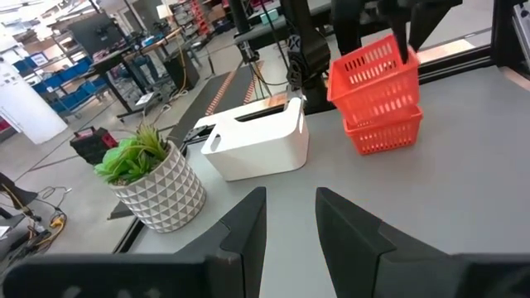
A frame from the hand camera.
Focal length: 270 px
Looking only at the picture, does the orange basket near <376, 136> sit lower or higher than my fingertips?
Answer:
higher
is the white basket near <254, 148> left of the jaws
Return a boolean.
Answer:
true
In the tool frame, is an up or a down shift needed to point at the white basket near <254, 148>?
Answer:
down
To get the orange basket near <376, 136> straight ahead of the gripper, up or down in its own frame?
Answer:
down
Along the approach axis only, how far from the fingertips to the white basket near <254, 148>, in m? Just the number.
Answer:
0.383
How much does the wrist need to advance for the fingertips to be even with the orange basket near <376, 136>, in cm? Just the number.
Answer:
34.6
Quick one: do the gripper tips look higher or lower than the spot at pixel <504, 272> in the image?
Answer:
higher
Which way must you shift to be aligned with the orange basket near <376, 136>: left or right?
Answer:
right
